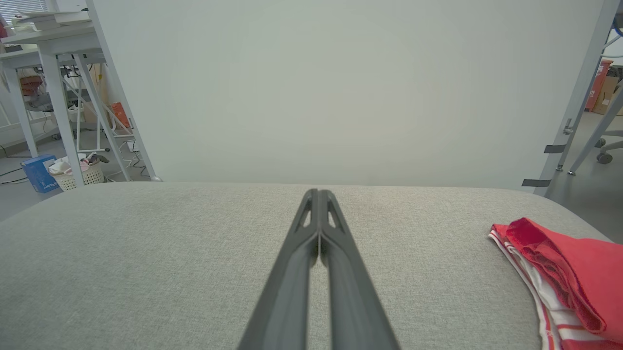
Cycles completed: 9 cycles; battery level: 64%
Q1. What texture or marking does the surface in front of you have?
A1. A fine, speckled grey texture

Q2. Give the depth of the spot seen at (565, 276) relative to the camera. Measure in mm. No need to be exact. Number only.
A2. 198

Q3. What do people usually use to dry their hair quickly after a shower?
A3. A hair dryer

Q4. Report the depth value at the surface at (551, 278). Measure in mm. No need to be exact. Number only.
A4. 215

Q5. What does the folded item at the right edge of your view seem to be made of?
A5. It seems to be made of soft fabric.

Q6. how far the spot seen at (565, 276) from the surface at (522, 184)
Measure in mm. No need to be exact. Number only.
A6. 524

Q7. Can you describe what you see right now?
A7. My closed gripper points over a bare grey surface with folded red and white cloth on the right, a plain pale panel behind it, and parts of a cluttered room at either side.

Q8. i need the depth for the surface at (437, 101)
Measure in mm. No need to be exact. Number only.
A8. 556

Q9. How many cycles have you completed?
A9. 9 cycles

